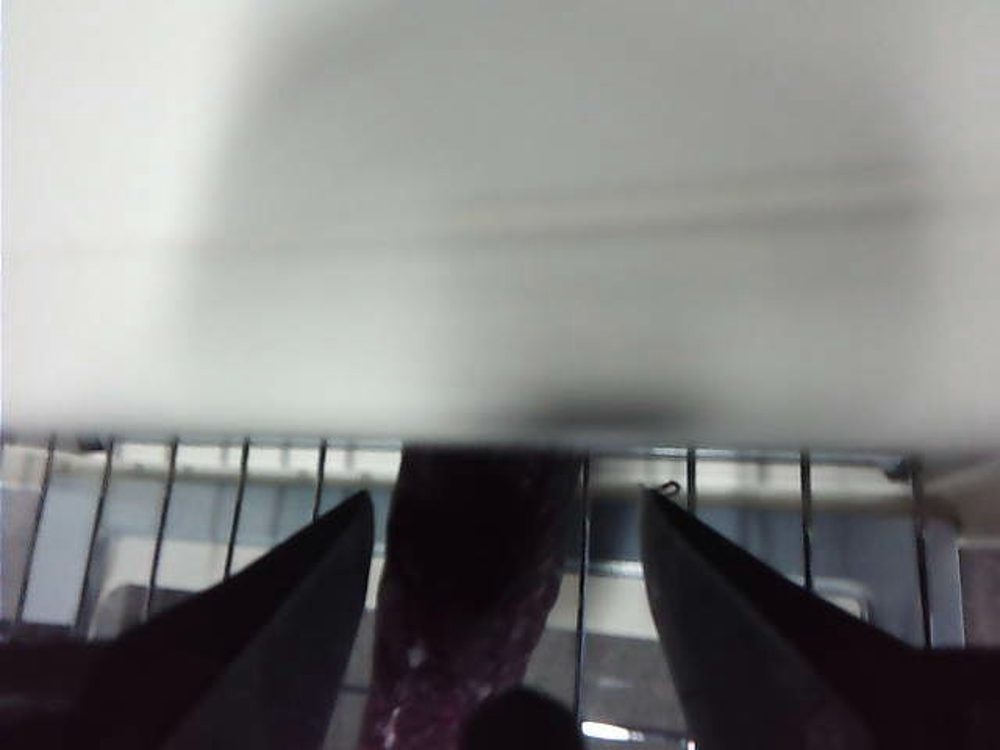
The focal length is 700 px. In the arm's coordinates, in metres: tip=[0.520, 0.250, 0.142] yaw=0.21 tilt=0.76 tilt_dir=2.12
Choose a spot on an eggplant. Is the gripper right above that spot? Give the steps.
Eggplant: at (471, 594)
Spot straight below the gripper: (526, 545)
Offset right in the image ≈ -0.010 m
Offset up in the image ≈ -0.008 m
Image right, in the arm's axes = (cos(yaw), sin(yaw)) = (cos(0.21), sin(0.21)) = (0.978, 0.208)
Image up, in the arm's axes = (-sin(yaw), cos(yaw)) = (-0.208, 0.978)
Move = offset right × image right + offset up × image up = -0.010 × (0.978, 0.208) + (-0.008) × (-0.208, 0.978) = (-0.008, -0.010) m
New position = tip + move = (0.520, 0.250) + (-0.008, -0.010) = (0.512, 0.240) m
Length of the move = √((-0.008)² + (-0.010)²) = 0.013 m
Lined up (within 0.02 m)? 0.013 < 0.02, so yes
